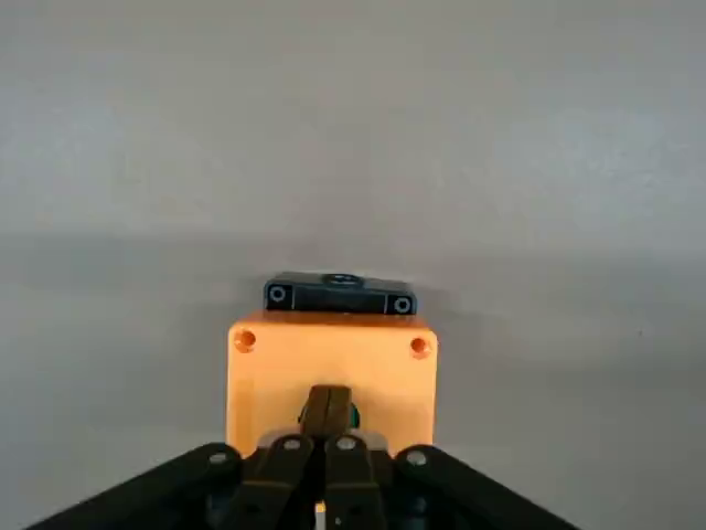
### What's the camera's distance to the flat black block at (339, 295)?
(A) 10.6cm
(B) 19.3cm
B

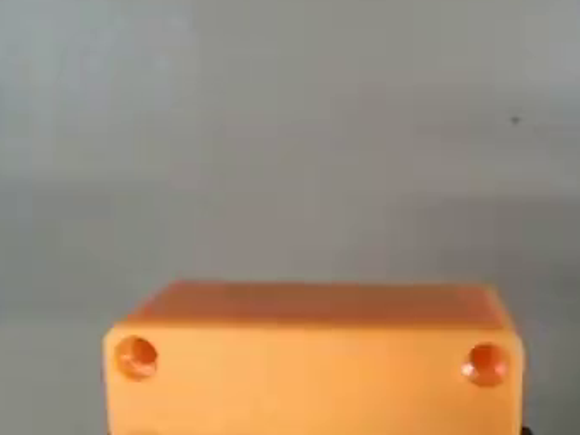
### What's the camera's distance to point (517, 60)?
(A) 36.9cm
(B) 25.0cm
A

